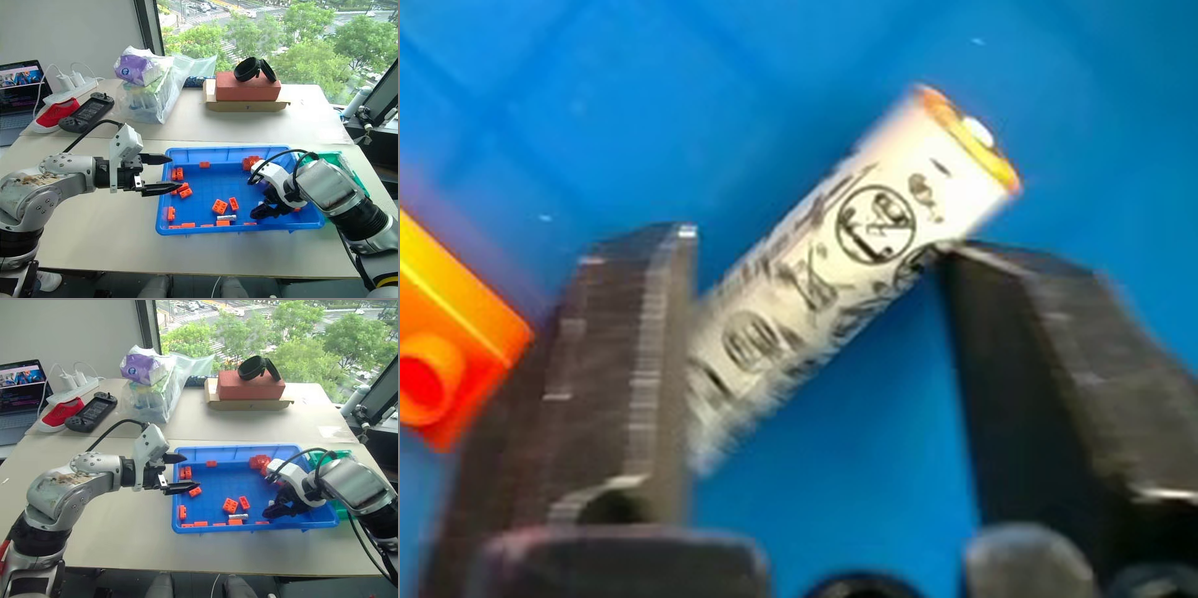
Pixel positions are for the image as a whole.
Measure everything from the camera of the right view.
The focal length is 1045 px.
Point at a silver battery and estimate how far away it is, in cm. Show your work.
Location: (838, 264)
Edges: (775, 228), (863, 325)
Apparent size = √((863 − 775)² + (325 − 228)²) = 131 px
Physical size ≈ 1.5 cm
Distance from the camera = focal length × physical size / apparent size = 1045 × 1.5 / 131 = 12.0 cm
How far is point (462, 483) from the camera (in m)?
0.07
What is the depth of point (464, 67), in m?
0.12
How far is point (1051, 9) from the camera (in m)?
0.11
